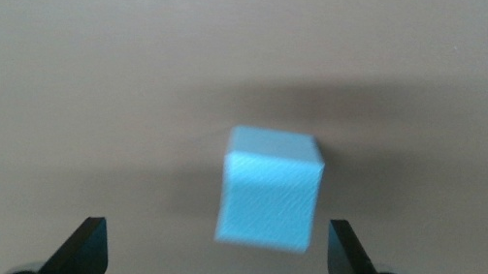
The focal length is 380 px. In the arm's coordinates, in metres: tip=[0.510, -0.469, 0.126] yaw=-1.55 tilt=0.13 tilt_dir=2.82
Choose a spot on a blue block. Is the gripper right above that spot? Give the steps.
Blue block: pixel (269, 187)
Where the gripper would land: (230, 161)
Gap right in the picture: about 0.024 m
Gap up in the picture: about -0.015 m
Picture right, in the arm's axes = (cos(yaw), sin(yaw)) = (cos(-1.55), sin(-1.55)) = (0.021, -1.000)
Picture up, in the arm's axes = (-sin(yaw), cos(yaw)) = (1.000, 0.021)
Move = gap right * picture right + gap up * picture up = 0.024 * (0.021, -1.000) + (-0.015) * (1.000, 0.021) = (-0.014, -0.024) m
Goal = tip + move = (0.510, -0.469) + (-0.014, -0.024) = (0.496, -0.493) m
Distance to move = sqrt((-0.014)^2 + (-0.024)^2) = 0.028 m
Lined up (within 0.02 m)? 0.028 >= 0.02, so no
